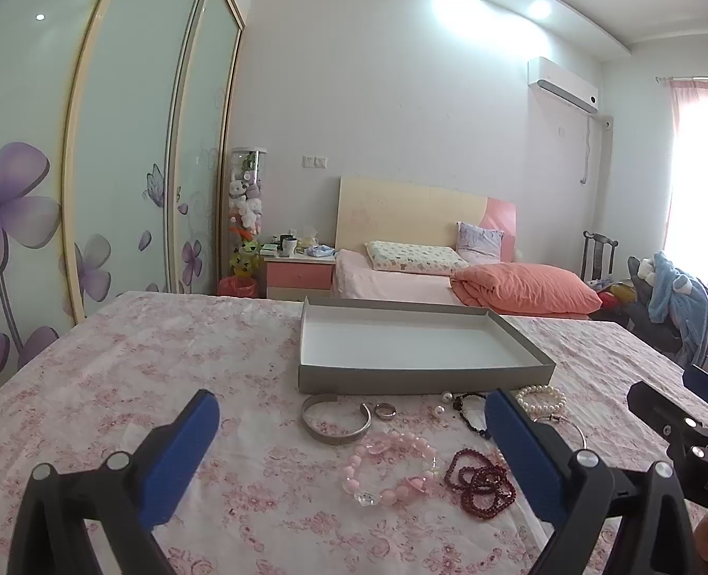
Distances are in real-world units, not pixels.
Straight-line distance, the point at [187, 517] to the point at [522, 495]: 10.1in.
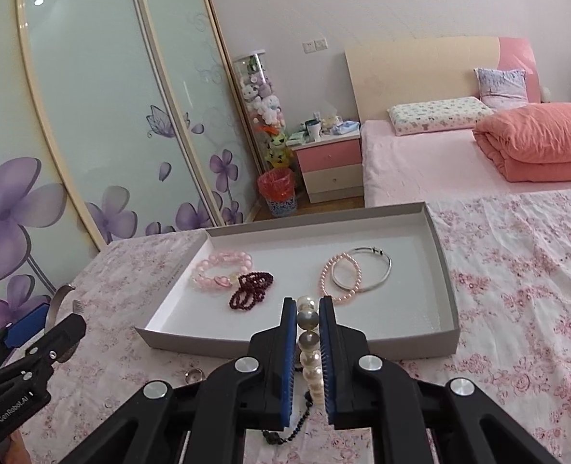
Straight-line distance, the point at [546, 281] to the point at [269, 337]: 11.5in.
